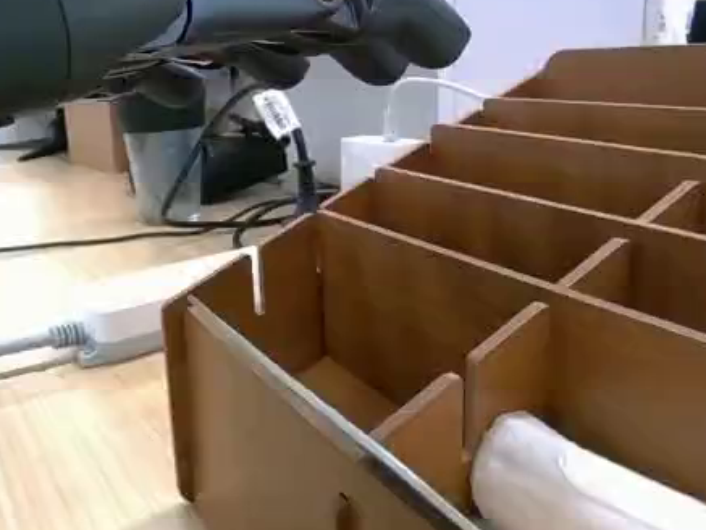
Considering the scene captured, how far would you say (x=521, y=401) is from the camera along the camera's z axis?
5.59 inches

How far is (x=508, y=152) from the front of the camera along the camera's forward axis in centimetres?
20.6

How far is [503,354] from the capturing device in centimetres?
13.7

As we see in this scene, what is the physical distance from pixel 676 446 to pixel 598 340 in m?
0.022

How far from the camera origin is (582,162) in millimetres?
186

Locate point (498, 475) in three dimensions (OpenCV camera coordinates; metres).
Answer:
(0.026, 0.039, 0.133)

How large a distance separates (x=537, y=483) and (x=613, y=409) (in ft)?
0.069

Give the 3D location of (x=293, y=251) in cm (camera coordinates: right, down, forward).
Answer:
(-1.9, -0.4, 21.7)

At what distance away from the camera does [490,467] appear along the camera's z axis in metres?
0.135

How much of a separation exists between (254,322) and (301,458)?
8.1 cm

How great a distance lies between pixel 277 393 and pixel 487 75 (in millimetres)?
329

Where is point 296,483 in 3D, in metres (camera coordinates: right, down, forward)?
(-0.012, 0.044, 0.142)

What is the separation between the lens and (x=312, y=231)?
0.717ft

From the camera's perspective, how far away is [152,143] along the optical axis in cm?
54.6

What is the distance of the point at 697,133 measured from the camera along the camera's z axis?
18.1 cm

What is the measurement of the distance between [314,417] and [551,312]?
0.169 feet

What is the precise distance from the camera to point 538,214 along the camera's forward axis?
0.172 metres
